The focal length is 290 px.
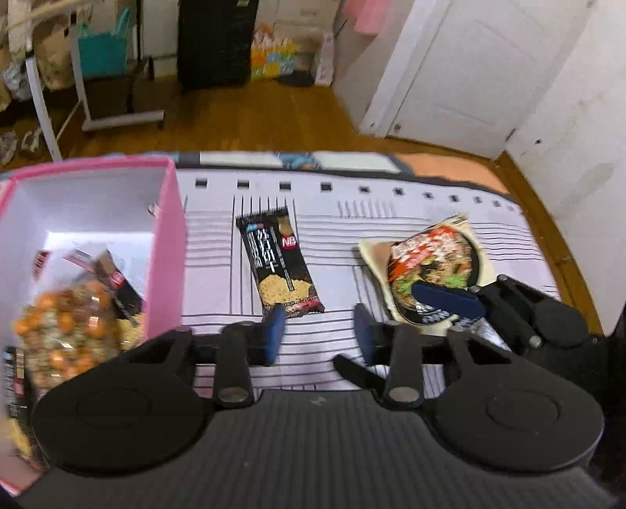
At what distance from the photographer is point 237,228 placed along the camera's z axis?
12.45 inches

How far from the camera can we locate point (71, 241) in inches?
9.93

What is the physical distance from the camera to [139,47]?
2.923ft

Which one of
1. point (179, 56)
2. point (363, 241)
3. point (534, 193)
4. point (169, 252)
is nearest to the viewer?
point (169, 252)

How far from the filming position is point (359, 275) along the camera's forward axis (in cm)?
31.4

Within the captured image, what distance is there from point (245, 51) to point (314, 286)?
49.81 inches

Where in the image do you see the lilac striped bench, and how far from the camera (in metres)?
(391, 219), 0.374 metres

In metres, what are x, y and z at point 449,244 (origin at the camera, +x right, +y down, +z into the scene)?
(0.152, 0.003, 0.312)

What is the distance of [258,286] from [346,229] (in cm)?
13.2

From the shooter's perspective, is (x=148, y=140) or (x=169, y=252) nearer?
(x=169, y=252)

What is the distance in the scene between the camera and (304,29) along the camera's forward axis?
1.252 metres

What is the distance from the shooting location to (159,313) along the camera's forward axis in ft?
0.560

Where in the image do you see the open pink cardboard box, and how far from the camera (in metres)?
(172,235), 0.222 metres

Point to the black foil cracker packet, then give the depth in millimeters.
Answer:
(278, 262), 287 millimeters

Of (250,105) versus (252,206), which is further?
(250,105)

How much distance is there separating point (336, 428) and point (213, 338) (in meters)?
0.056

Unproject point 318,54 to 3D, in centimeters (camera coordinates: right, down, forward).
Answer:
(1.1, -100.2, 134.0)

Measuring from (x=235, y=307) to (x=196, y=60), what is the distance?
4.138 feet

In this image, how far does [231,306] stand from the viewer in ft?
0.868

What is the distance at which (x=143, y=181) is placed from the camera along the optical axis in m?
0.228
